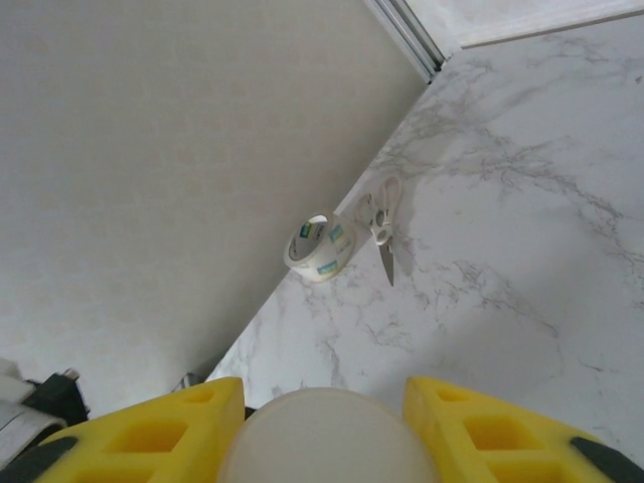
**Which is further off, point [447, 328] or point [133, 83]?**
point [133, 83]

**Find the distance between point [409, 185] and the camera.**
roughly 548 mm

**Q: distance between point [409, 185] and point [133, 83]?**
roughly 412 mm

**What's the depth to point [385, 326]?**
roughly 435 mm

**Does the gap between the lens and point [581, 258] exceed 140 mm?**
yes

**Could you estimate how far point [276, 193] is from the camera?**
roughly 689 mm

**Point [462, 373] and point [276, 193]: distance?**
roughly 449 mm

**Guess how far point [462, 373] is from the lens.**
roughly 341 mm

